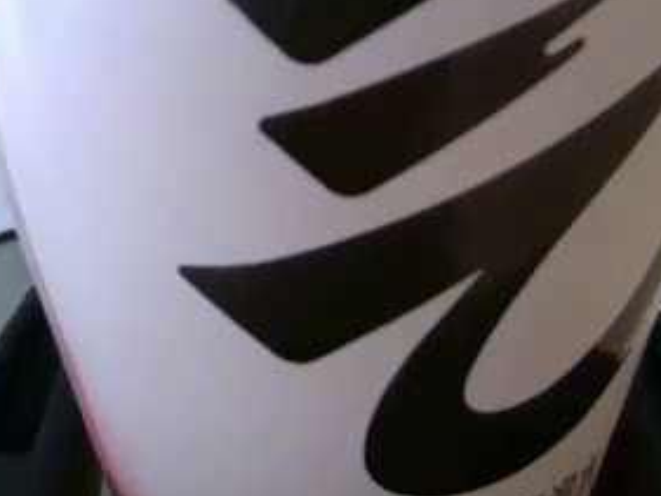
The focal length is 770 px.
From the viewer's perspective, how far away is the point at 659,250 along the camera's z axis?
6.7 centimetres

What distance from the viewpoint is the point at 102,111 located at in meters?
0.054

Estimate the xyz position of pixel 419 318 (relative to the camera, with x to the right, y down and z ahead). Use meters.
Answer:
(0.007, 0.006, 0.061)

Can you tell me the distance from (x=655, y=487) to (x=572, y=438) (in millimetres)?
12

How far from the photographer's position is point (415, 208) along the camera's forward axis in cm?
5.7

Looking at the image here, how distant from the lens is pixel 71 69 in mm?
53

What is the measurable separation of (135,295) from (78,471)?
3.1 cm

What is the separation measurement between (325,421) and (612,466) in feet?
0.135

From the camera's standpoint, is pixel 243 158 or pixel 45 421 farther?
pixel 45 421

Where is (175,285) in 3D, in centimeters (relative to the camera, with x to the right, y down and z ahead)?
(-1.2, 0.3, 6.0)

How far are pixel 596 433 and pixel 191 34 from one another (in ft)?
0.178

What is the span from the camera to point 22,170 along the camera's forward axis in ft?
0.201

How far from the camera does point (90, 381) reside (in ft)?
0.234

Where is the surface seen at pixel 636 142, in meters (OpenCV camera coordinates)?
(0.023, -0.008, 0.059)

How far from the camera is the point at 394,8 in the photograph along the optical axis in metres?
0.050

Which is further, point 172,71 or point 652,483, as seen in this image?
point 652,483

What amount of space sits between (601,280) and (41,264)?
4.8 centimetres

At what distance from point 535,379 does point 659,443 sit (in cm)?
2.4

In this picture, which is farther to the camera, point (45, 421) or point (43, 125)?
point (45, 421)

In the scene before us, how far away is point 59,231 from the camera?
0.062 meters

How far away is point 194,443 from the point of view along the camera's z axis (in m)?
0.069
